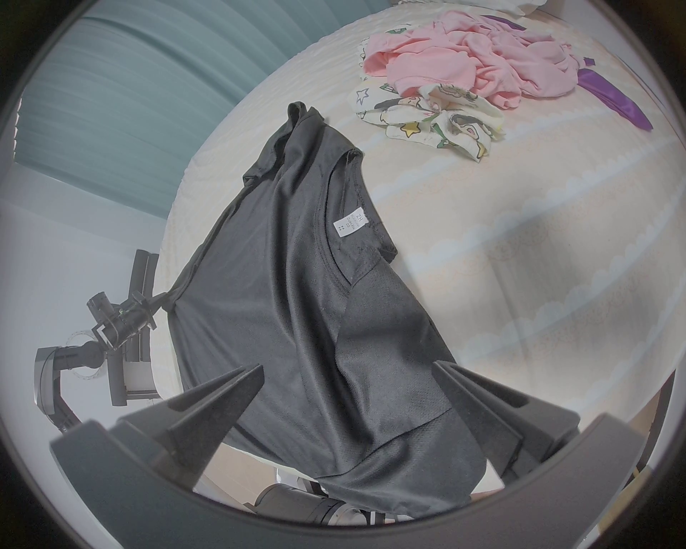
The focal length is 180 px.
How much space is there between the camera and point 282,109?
0.34 metres

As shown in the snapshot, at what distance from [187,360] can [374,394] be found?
409mm

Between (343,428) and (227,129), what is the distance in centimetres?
102.7

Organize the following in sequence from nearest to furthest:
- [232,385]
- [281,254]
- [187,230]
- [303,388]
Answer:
[232,385] < [303,388] < [281,254] < [187,230]

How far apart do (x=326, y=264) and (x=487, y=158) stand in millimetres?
184

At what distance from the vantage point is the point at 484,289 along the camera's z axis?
11.4 cm

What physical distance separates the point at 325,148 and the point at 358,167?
61 millimetres

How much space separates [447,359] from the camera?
0.369 ft

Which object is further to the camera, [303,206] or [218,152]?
[218,152]

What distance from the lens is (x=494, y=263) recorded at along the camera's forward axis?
11.3 cm

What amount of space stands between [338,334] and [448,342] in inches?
3.44

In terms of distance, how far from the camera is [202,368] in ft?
0.87

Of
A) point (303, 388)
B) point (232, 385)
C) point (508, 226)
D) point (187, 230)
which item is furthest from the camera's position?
point (187, 230)

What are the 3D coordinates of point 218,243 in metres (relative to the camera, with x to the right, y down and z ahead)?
(-0.236, -0.059, 0.309)

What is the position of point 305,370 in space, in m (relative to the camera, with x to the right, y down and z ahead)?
(-0.033, 0.086, 0.154)

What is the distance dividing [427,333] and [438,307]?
0.070ft

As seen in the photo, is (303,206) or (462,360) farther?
(303,206)

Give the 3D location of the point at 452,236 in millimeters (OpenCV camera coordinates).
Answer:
(87, -30, 132)

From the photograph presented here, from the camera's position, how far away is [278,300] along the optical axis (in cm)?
19.5

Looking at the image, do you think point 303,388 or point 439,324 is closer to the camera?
point 439,324

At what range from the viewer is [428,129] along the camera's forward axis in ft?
0.49

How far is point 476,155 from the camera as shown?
0.12m

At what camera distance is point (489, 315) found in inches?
4.27
